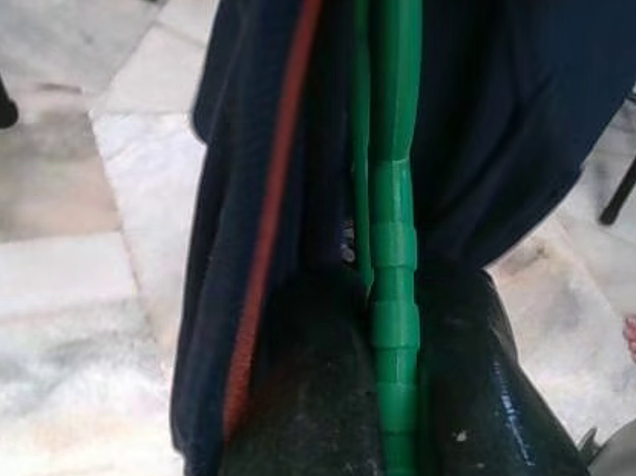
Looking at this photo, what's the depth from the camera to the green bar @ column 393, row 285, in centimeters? approx. 7.5 cm
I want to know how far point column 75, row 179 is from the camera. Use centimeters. approx. 91.5 cm
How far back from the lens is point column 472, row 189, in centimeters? approx. 10.1 cm
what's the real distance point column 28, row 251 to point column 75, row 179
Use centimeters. approx. 13.3 cm
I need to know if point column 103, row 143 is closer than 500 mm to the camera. no
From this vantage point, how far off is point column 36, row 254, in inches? approx. 33.2 in
